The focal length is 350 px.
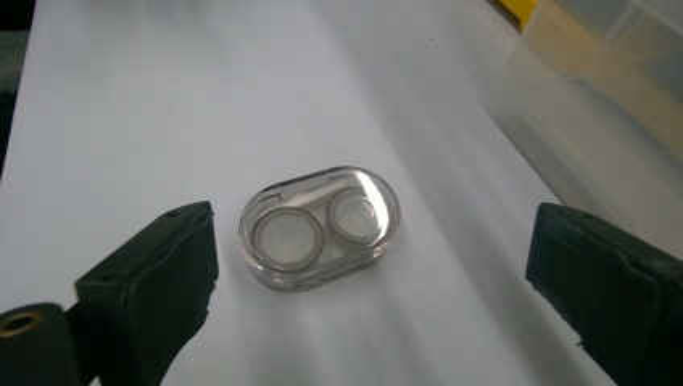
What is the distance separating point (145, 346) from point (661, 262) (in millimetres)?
93

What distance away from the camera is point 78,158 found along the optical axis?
16.2 centimetres

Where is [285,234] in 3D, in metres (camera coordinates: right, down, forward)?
(-0.020, 0.015, 0.131)

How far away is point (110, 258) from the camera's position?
65mm

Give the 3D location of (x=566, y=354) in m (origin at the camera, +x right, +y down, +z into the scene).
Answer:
(0.086, 0.062, 0.133)

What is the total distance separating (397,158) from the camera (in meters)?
0.179

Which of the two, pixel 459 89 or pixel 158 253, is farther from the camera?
pixel 459 89

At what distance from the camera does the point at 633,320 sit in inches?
2.52

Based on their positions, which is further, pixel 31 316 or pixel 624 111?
pixel 624 111

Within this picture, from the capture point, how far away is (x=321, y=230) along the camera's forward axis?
0.133 m

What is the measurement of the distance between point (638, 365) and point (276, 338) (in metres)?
0.102

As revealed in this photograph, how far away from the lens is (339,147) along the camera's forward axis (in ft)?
0.592

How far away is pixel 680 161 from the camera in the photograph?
0.146 meters

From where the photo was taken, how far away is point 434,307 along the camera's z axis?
138 mm

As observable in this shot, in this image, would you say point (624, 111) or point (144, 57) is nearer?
point (624, 111)

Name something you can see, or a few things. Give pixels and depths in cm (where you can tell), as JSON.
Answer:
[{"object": "case", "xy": [319, 225], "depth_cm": 13.4}, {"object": "drawer", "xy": [595, 73]}]

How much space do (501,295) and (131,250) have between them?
0.135 meters

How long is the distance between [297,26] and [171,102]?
0.336ft
